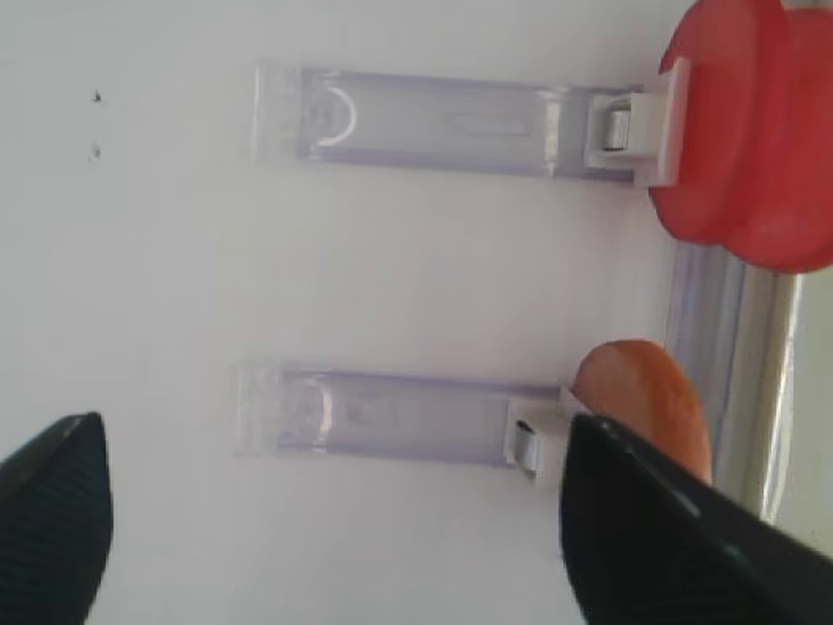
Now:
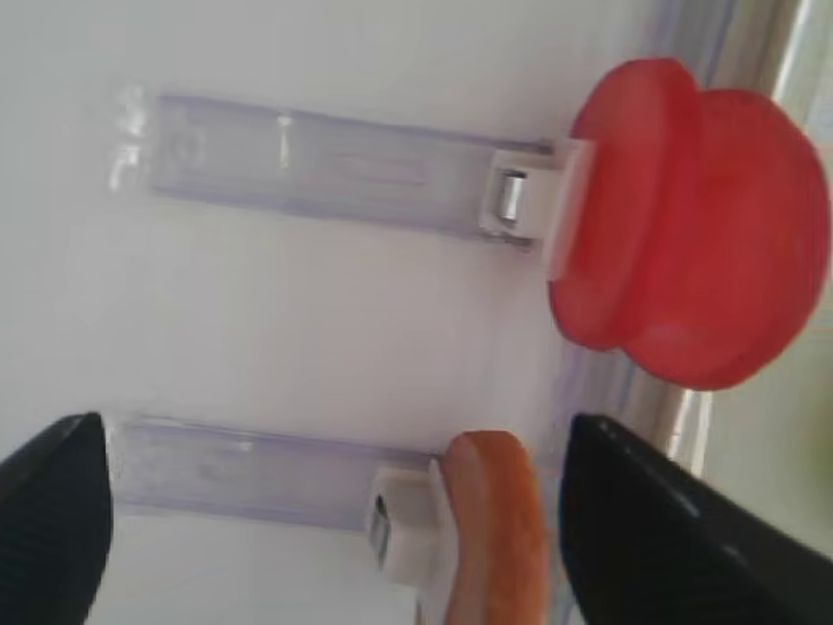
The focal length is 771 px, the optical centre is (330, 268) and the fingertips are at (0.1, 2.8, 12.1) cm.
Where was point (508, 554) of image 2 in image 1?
[666, 416]
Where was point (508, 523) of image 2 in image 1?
[661, 394]
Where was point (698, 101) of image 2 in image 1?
[783, 14]
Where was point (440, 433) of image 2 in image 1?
[567, 360]
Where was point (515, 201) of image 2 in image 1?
[619, 132]
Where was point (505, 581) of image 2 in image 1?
[668, 435]
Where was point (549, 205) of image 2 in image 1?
[657, 123]
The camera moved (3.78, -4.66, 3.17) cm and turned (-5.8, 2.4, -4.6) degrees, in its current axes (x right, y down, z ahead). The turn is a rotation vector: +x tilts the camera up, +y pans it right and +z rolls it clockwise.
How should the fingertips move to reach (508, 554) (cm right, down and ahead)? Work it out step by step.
Match in image 1: (666, 416)
Lens distortion: small
With the camera's turn undone = (666, 416) rotated by (5.8, -2.4, 4.6) degrees = (614, 359)
Shift in y = 359 - 554 = -195 px
Pixels from centre = 359 - 268 = 91 px
Depth = (focal length · move down - pixels from centre · move ahead) / shift = (771 · (-4.66) - 91 · 3.17) / (-195) = (-3592.86 - 288.47) / (-195) = -3881.33 / (-195) = 19.9 cm
Right of the camera = (x - centre x) · depth / focal length = (508 - 330) · 19.9 / 771 = 4.6 cm
Down from the camera = (y - centre y) · depth / focal length = (554 - 268) · 19.9 / 771 = 7.4 cm
From the fingertips = (right, down, depth) - fingertips = (4.6, 7.4, 19.9) - (0.1, 2.8, 12.1) = (4.5, 4.6, 7.8) cm
Between the fingers? no
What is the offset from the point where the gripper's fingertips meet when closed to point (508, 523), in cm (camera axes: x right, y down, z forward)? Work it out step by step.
Match in image 1: (661, 394)
Lens distortion: small
With the camera's turn undone = (661, 394) rotated by (5.8, -2.4, 4.6) degrees = (612, 338)
Shift in y = 338 - 523 = -185 px
Pixels from centre = 338 - 268 = 70 px
Depth = (focal length · move down - pixels from centre · move ahead) / shift = (771 · (-4.66) - 70 · 3.17) / (-185) = (-3592.86 - 221.9) / (-185) = -3814.76 / (-185) = 20.6 cm
Right of the camera = (x - centre x) · depth / focal length = (508 - 330) · 20.6 / 771 = 4.8 cm
Down from the camera = (y - centre y) · depth / focal length = (523 - 268) · 20.6 / 771 = 6.8 cm
From the fingertips = (right, down, depth) - fingertips = (4.8, 6.8, 20.6) - (0.1, 2.8, 12.1) = (4.7, 4.0, 8.5) cm
Between the fingers? no
